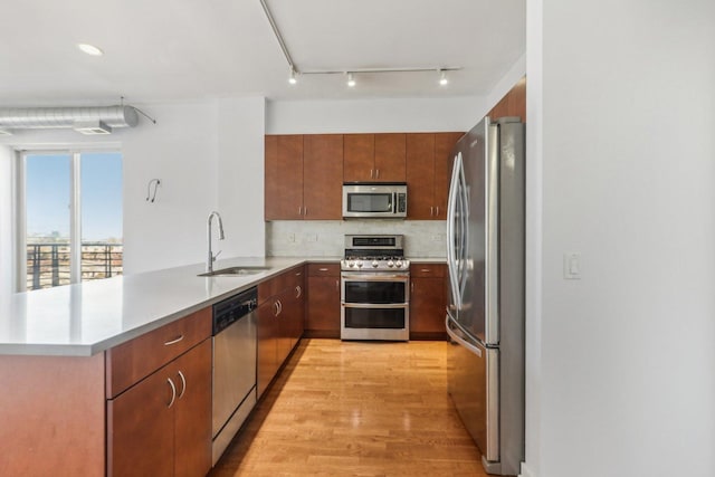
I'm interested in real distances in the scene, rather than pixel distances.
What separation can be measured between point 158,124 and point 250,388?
3.80 meters

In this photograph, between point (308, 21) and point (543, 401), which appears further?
point (308, 21)

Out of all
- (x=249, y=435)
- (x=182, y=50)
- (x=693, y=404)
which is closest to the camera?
(x=693, y=404)

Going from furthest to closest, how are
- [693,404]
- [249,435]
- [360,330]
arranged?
[360,330] → [249,435] → [693,404]

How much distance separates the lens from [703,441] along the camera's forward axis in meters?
1.48

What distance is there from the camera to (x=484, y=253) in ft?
5.66

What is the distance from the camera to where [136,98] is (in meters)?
4.12

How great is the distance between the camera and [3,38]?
2.83m

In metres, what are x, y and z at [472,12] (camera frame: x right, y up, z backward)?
(0.87, 1.72, -2.51)

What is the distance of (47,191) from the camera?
15.0 feet

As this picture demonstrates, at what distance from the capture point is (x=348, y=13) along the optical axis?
99.3 inches

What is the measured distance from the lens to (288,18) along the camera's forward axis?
8.47 feet

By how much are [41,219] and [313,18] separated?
186 inches

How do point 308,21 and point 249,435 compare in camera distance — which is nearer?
point 249,435

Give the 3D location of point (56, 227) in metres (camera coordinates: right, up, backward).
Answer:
(-4.14, 0.15, -4.54)

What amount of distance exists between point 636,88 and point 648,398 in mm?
1391

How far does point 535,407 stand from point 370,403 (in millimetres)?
1207

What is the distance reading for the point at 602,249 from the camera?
1492 mm

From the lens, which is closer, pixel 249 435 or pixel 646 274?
pixel 646 274

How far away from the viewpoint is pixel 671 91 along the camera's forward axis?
1480mm

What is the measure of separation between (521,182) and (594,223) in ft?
1.23

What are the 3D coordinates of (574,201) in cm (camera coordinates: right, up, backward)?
(98, 17, -149)

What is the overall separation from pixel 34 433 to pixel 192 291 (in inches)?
32.3
